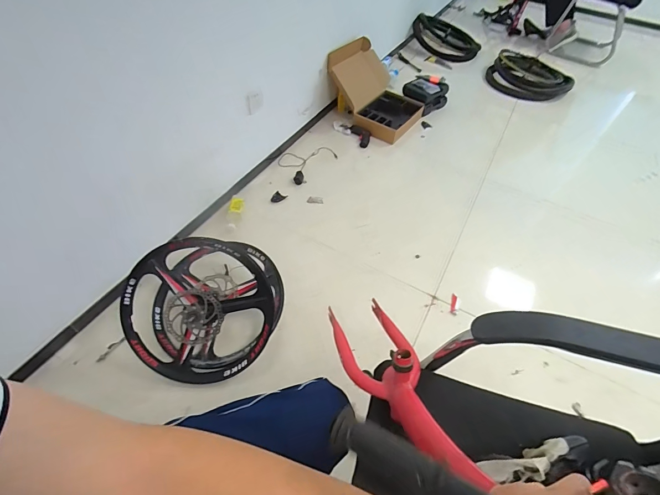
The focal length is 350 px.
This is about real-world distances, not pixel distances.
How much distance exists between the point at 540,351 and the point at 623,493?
1055 millimetres

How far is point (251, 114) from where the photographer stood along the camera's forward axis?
4.646ft

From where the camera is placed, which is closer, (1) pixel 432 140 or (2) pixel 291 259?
(2) pixel 291 259

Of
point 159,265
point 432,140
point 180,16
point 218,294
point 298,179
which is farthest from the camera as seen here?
point 432,140

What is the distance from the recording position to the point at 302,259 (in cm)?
135.1

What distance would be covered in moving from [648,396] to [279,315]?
1.23 metres

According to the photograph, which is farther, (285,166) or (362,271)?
(285,166)

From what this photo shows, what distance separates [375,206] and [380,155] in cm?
42.1

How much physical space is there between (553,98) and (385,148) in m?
1.40

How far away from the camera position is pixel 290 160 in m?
1.67

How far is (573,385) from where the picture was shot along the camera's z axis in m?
1.12

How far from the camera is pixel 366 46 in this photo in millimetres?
2050

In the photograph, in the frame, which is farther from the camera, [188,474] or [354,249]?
[354,249]

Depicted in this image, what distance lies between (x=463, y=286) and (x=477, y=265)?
14.8cm

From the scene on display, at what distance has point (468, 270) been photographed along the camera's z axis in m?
2.05

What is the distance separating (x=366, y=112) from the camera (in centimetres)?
194.6

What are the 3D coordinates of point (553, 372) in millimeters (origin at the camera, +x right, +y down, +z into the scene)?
(717, 402, 1116)

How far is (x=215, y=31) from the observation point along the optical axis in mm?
898

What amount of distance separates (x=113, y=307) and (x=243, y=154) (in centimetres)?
75.0

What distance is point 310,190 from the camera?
1574 millimetres

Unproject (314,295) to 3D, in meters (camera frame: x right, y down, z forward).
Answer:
(-0.057, 0.174, 1.263)

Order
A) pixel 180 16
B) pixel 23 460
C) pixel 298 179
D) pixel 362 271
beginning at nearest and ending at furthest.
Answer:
1. pixel 23 460
2. pixel 180 16
3. pixel 362 271
4. pixel 298 179

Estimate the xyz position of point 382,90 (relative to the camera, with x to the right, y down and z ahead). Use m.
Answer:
(0.307, -0.911, 2.022)
